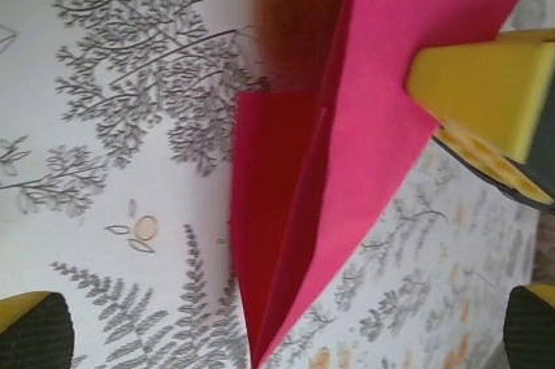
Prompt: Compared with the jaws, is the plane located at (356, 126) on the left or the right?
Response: right

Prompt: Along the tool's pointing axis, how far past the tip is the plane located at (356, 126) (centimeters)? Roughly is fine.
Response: 6

